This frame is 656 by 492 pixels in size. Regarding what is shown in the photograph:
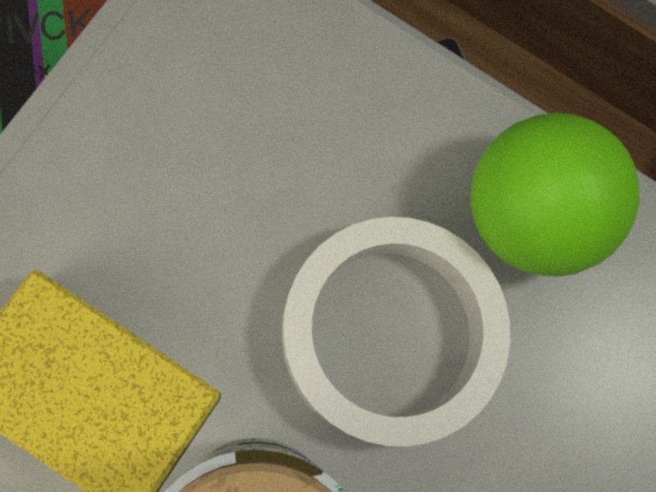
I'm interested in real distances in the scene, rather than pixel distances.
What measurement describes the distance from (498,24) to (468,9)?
0.031m

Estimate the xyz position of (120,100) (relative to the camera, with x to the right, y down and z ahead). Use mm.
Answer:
(-99, -70, 392)

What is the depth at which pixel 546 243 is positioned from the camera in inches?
13.25

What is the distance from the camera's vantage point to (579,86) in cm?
75.1

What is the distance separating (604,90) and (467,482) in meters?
0.479

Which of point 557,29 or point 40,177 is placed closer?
point 40,177

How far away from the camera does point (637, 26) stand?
64.3 cm

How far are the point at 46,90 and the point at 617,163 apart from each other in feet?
0.858

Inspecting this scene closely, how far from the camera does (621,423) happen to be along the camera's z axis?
38.2cm

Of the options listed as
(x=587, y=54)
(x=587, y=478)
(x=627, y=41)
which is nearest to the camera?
(x=587, y=478)

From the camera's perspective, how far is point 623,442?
14.99 inches

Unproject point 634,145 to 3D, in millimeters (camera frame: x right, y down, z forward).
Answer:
(278, -91, 744)

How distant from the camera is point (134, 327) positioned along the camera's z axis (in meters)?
0.372

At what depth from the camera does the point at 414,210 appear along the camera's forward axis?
394 millimetres

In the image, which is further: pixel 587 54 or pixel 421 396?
pixel 587 54

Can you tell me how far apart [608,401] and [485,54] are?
441 mm

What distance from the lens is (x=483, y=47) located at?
2.461 feet
